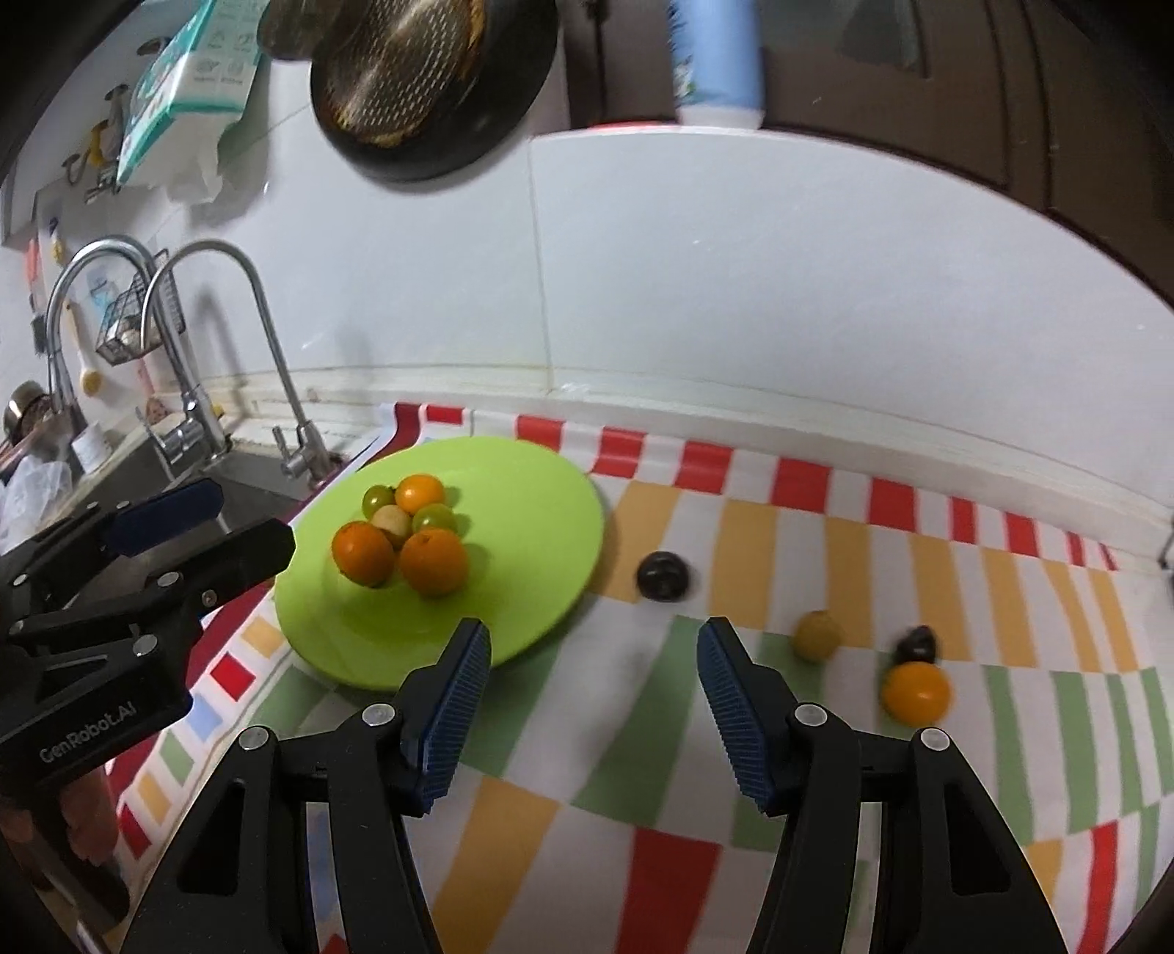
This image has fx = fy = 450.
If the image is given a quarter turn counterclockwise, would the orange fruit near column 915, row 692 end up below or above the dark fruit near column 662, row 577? above
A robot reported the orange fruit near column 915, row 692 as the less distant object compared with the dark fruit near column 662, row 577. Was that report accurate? yes
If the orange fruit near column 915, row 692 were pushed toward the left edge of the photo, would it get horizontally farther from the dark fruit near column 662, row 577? no
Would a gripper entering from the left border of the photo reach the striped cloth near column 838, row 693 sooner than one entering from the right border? no
